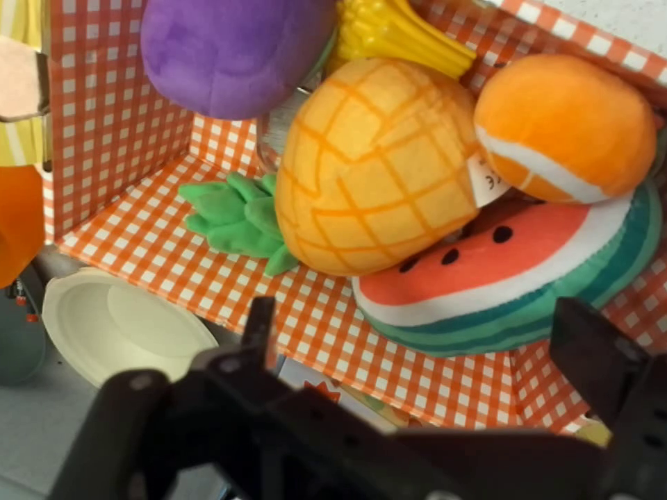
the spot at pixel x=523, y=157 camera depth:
15.8 cm
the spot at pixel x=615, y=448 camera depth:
8.3 cm
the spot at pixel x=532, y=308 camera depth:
18.7 cm
